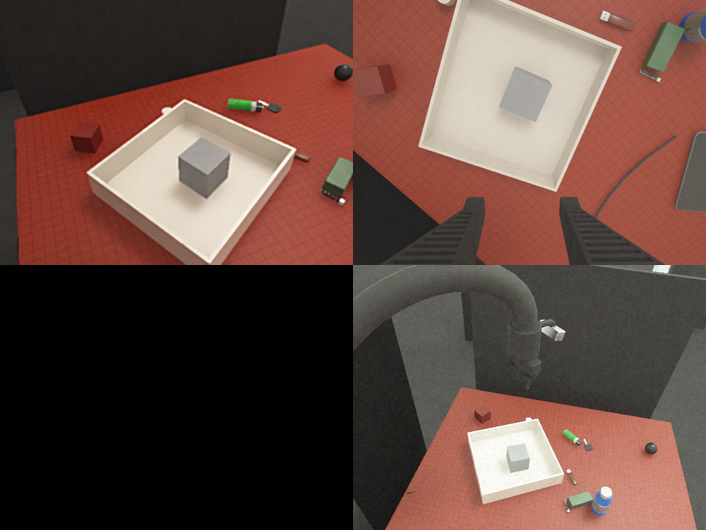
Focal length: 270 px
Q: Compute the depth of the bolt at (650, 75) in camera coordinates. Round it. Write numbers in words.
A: forty-three centimetres
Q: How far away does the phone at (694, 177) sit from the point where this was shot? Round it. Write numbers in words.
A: forty-nine centimetres
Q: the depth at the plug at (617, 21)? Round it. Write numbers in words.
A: forty centimetres
